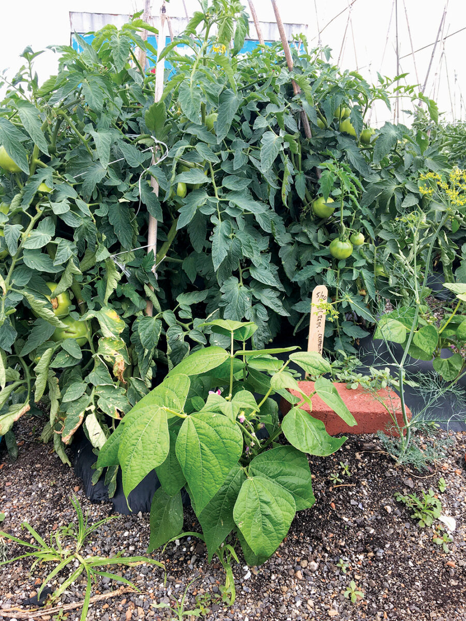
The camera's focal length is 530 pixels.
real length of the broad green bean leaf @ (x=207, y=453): 5 inches
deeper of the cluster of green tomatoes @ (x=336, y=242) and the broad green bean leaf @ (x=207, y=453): The cluster of green tomatoes
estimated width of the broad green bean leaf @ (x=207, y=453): 3 inches
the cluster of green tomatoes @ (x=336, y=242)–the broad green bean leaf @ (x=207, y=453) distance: 25 inches
